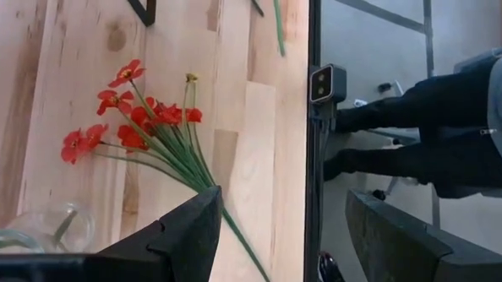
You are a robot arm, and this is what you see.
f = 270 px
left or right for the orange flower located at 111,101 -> Left
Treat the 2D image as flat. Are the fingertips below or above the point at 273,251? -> Above
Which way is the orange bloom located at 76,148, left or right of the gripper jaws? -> Left
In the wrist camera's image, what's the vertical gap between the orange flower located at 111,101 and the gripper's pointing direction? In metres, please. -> Up 0.017 m
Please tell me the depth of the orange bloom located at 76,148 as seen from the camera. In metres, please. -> 0.256 m
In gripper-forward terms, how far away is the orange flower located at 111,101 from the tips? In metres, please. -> 0.147 m
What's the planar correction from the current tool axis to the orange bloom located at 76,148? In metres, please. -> Left 0.187 m / down 0.027 m
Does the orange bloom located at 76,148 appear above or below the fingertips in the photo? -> Above
